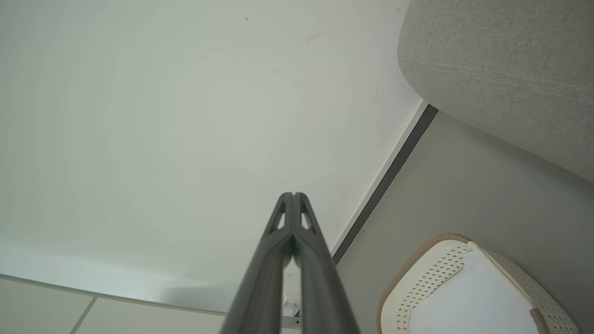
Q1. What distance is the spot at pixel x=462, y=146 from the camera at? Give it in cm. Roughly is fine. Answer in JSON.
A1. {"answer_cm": 57}

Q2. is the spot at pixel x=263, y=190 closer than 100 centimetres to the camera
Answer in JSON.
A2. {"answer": true}

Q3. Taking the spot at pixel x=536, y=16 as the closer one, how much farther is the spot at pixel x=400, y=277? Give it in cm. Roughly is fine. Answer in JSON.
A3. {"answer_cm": 33}

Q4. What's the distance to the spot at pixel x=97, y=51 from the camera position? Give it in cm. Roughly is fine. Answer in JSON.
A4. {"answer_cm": 53}

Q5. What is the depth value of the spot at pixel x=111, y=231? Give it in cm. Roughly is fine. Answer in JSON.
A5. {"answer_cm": 83}

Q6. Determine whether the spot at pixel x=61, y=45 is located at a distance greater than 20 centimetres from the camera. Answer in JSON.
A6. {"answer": true}

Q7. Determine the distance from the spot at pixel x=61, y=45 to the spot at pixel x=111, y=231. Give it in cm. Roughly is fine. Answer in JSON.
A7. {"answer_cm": 62}

